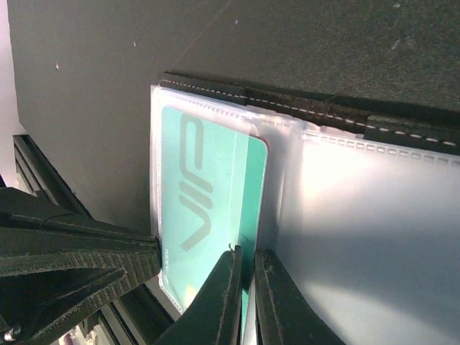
Q: in the gripper frame, how should the end effector translate to align with the teal credit card at (213, 164)? Roughly is fine. Use a full sentence. Relative to where the gripper currently aims, the teal credit card at (213, 164) lies 1 cm left and 3 cm up.
